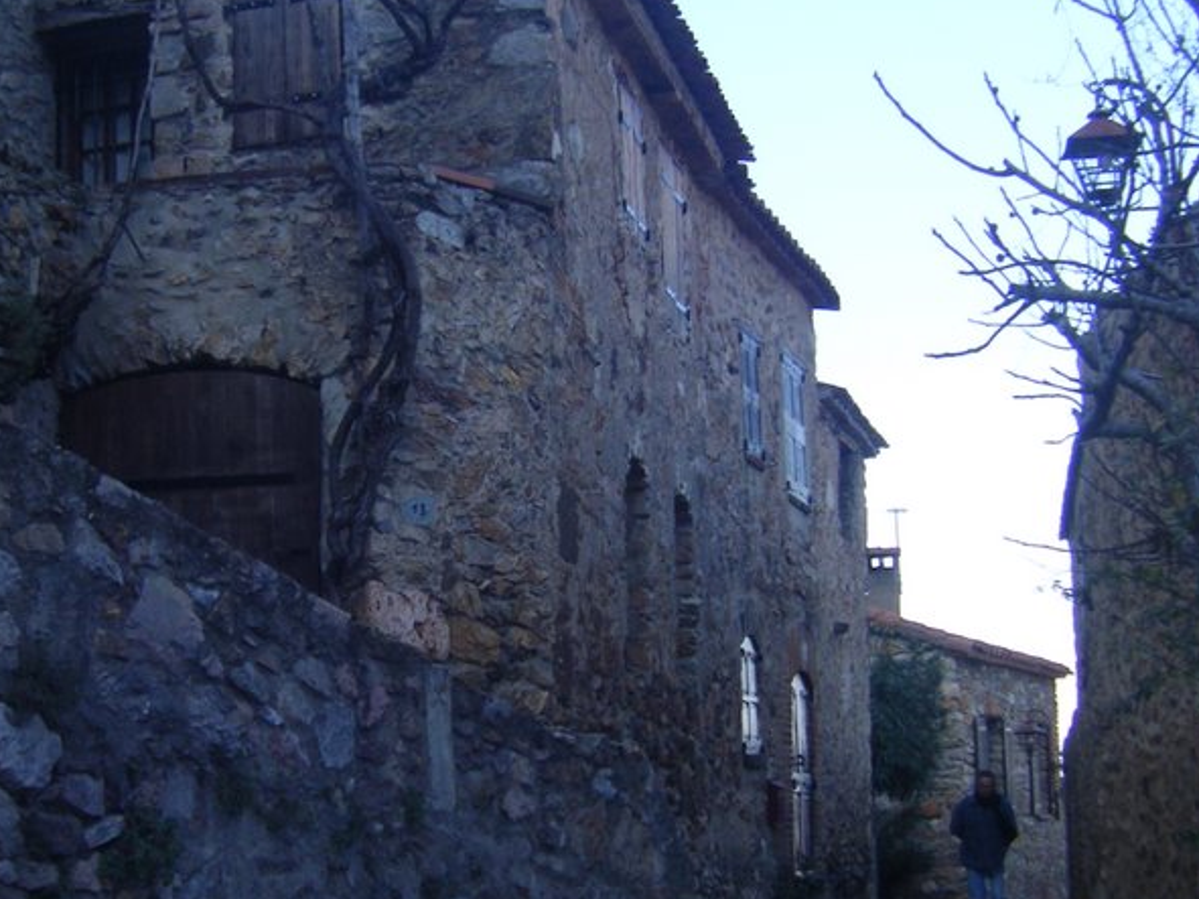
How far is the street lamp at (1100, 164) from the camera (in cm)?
740.2
